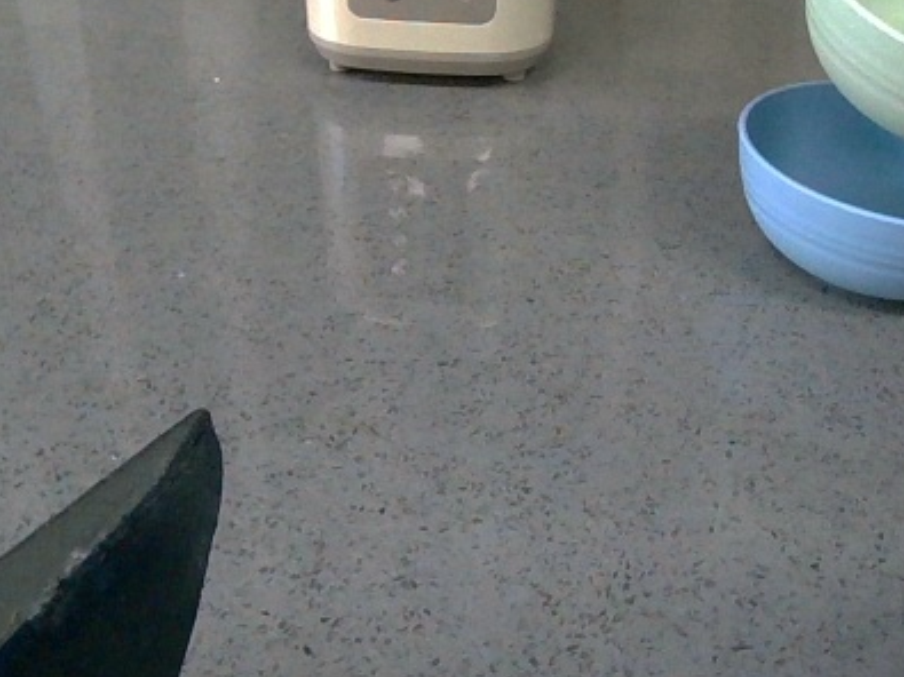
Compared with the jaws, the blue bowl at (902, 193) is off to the right.
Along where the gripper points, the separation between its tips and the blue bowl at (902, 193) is 12.3 inches.
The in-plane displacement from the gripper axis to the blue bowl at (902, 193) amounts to 7.1 inches right and 4.8 inches down.
